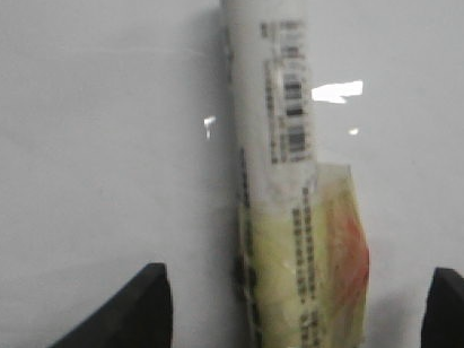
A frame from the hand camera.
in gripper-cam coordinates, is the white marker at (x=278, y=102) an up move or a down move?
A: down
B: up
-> B: up
